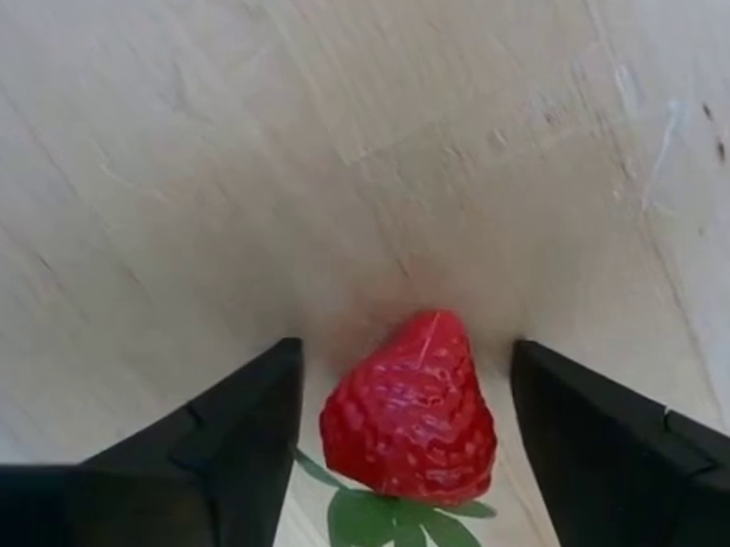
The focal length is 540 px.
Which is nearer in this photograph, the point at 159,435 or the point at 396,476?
the point at 159,435

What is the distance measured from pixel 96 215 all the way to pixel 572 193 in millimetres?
82

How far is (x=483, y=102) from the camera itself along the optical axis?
0.09 metres

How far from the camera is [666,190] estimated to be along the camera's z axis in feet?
0.30

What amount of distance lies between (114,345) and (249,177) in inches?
1.69

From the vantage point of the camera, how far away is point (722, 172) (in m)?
0.09

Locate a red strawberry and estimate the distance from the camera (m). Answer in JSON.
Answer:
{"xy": [409, 407], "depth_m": 0.086}

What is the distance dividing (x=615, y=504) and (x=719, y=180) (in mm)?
58

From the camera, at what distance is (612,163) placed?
0.09 meters

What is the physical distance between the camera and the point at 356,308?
0.10 metres

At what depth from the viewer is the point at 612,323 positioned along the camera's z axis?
10.1 centimetres

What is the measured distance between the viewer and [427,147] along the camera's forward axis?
0.289ft

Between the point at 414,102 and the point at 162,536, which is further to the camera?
the point at 414,102

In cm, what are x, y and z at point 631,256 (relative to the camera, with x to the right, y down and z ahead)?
(4.8, -0.3, 9.6)

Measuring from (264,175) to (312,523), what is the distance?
7.8 centimetres

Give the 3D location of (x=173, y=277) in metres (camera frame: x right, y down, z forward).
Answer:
(-0.035, 0.001, 0.096)

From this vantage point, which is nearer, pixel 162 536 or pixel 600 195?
pixel 162 536

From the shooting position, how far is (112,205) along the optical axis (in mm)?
91
